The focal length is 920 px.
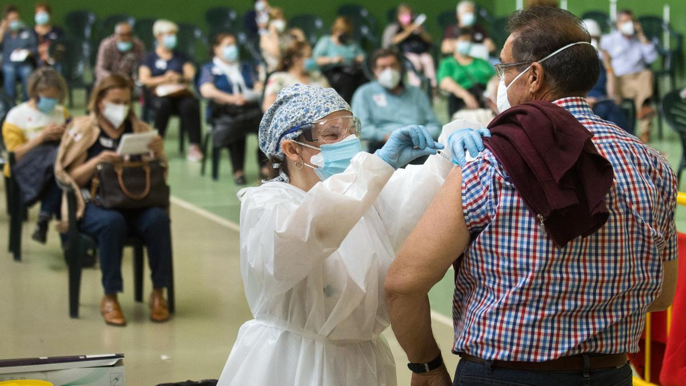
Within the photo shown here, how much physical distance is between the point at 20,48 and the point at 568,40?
11.8m

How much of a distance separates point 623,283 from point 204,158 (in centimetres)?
750

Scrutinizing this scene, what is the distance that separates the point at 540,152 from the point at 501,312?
300 mm

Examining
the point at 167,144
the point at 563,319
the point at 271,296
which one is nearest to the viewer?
the point at 563,319

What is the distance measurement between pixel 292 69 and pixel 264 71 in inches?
114

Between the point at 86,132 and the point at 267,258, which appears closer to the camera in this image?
the point at 267,258

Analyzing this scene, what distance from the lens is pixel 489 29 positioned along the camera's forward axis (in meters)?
15.4

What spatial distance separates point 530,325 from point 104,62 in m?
10.1

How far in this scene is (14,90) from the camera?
11727mm

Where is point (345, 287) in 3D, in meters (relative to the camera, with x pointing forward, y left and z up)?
(1.95, 0.00, -0.20)

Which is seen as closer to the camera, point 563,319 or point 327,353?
point 563,319

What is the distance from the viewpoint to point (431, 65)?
1316 centimetres

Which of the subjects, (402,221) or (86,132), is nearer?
(402,221)

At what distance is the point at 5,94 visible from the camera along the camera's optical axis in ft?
24.9

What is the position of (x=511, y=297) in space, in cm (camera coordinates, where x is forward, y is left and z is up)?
(162, -30, -18)

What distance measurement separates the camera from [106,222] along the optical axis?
461cm

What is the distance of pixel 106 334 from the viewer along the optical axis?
452 centimetres

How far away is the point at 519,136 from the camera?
1.58 meters

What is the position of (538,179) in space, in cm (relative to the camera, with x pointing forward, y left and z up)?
(154, -33, 2)

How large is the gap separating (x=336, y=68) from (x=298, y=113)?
8.64 m

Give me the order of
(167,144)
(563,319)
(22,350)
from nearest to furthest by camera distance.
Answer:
1. (563,319)
2. (22,350)
3. (167,144)

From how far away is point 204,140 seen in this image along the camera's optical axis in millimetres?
10266

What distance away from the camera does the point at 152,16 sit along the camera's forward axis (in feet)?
49.8
